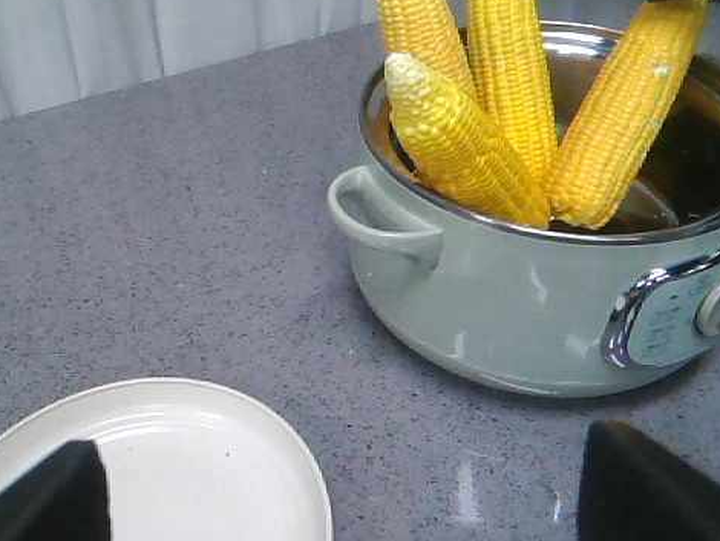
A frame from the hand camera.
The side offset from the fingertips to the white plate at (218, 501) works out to 0.064 m to the left.
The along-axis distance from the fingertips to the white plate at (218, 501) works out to 0.230 m.
